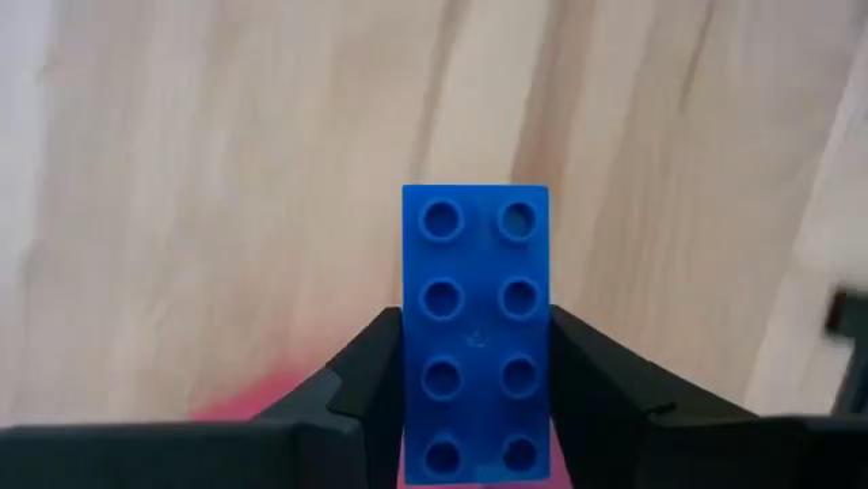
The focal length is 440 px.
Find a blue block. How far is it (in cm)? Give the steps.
Position in the image: (475, 224)
Endpoints: (404, 334), (547, 334)
Apparent span = 547 - 404 = 143 px
Actual span ~ 2.9 cm
Distance = focal length * actual span / apparent span = 440 * 2.9 / 143 = 8.9 cm
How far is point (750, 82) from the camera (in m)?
0.197
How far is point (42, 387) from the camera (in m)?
0.232
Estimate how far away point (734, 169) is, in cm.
20.3
